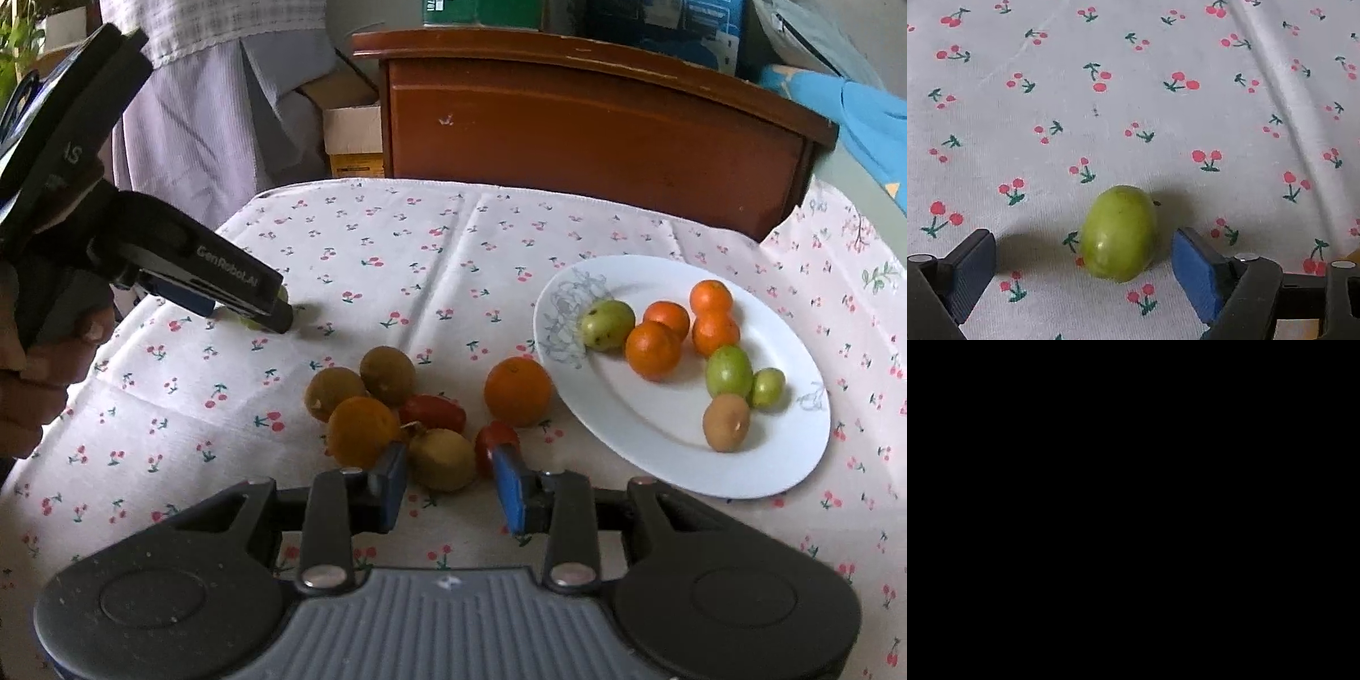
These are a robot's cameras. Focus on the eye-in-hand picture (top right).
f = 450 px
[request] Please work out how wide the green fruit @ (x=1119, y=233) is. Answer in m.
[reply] 0.027
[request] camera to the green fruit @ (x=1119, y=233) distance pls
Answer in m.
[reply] 0.148
